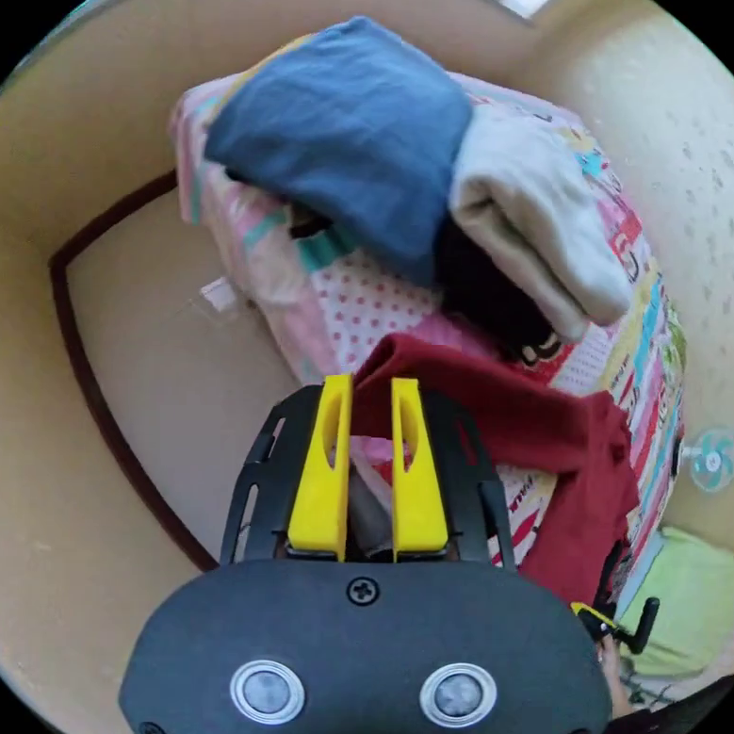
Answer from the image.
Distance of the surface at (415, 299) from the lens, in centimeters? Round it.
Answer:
Roughly 26 centimeters from the viewpoint.
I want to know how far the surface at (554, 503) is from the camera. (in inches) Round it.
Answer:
The camera is 13 inches from the surface at (554, 503).
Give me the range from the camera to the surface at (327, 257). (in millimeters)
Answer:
Depth: 226 millimeters.
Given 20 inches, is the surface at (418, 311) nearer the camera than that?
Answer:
yes
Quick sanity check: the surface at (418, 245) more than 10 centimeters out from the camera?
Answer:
yes
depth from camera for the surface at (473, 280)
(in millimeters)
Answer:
233 millimeters or so.
